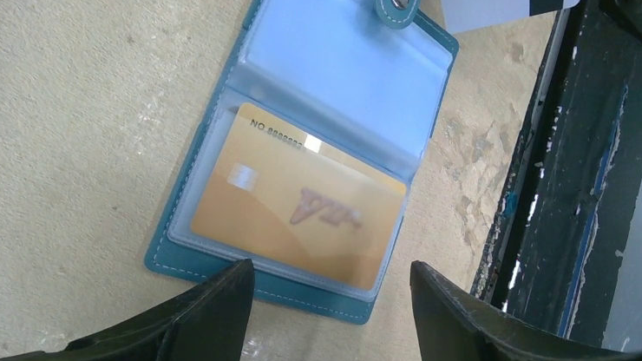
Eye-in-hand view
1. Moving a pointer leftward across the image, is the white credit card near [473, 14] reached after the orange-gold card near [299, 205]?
no
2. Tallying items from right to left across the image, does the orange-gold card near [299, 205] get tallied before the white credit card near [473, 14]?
no
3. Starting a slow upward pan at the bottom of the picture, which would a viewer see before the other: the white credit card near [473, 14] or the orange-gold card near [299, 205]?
the orange-gold card
